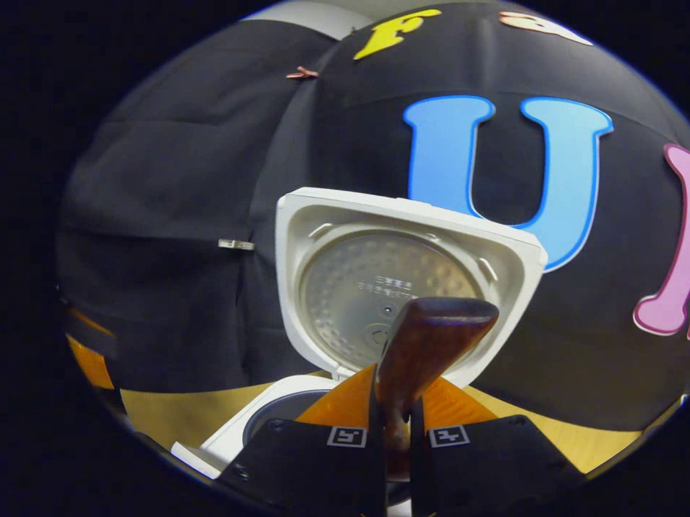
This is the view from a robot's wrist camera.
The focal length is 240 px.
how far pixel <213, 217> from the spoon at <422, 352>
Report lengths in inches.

About 32.8 in.

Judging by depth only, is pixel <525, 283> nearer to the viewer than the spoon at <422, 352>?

No.

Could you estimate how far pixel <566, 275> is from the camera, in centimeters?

About 19.8 cm.

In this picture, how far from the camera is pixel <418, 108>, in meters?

About 0.334 m.

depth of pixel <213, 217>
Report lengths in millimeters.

About 708 mm.

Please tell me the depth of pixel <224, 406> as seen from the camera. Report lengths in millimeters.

About 260 mm.

